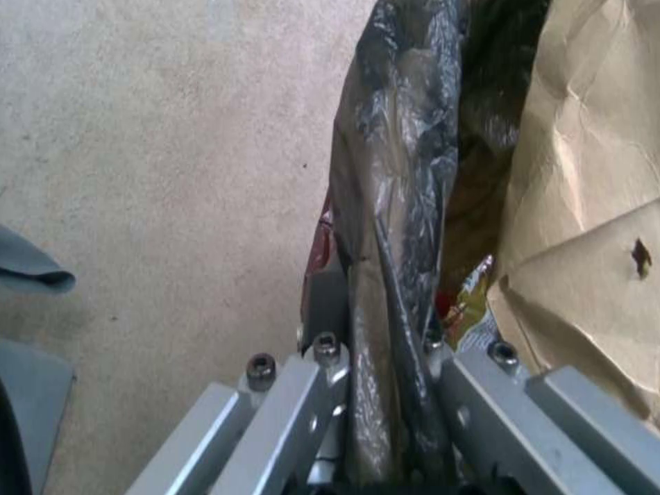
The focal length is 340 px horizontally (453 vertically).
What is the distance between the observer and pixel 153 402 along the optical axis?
0.37 metres

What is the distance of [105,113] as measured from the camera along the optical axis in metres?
0.44

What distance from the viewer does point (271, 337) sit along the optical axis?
413mm

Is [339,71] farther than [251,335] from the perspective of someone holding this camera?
Yes

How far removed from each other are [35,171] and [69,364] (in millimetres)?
184

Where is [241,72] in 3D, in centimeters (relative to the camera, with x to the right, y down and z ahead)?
(-12.1, -18.0, 46.0)

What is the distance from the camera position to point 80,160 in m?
0.42

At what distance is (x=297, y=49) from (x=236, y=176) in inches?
6.47

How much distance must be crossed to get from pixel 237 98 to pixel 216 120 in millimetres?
36

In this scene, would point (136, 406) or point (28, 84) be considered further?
point (28, 84)

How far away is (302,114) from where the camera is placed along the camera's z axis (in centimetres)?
45.2

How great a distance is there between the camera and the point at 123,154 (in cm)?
42.8

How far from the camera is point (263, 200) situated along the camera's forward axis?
433 mm

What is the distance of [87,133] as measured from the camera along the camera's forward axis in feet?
1.40

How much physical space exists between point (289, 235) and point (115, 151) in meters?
0.24

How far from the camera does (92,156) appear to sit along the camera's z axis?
421 millimetres

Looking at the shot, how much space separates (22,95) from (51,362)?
0.26m

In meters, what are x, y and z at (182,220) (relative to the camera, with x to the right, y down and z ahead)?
(-0.184, -0.025, 0.416)

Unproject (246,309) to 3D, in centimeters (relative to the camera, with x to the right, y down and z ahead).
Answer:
(-10.1, 5.7, 40.9)

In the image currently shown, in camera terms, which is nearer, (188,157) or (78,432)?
(78,432)

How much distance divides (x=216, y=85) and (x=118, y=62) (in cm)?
13.8
